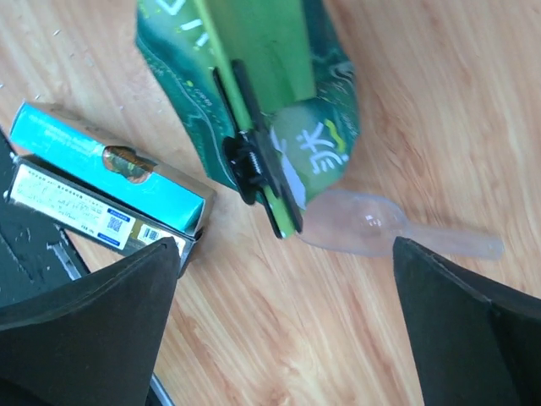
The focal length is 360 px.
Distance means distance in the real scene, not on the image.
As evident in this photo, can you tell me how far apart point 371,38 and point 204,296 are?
1.071 feet

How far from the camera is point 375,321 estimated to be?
0.411 meters

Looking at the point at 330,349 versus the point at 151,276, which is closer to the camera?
the point at 151,276

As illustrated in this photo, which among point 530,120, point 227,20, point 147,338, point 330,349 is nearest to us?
point 147,338

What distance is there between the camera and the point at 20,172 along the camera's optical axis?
357 millimetres

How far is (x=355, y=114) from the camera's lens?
0.833 feet

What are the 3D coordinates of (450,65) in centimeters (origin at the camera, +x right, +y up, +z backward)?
(17.7, 13.5, -34.6)

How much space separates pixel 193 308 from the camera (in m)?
0.423

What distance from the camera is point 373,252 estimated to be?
0.393 m

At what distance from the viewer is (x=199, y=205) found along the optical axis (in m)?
0.346

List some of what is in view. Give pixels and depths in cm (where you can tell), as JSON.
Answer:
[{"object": "bag", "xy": [256, 76]}, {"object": "translucent scoop", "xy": [379, 227], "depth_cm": 37.9}, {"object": "clip", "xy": [254, 172], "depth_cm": 18.6}]

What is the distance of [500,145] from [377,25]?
17.4 cm

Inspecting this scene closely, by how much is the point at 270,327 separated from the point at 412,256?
1.076 ft

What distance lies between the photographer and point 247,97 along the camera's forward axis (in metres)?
0.181

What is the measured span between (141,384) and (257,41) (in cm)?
18.0

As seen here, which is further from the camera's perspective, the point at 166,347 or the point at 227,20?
the point at 166,347

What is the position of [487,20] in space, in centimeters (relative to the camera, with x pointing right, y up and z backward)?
(20.8, 17.5, -33.5)

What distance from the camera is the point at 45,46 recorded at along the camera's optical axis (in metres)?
0.370
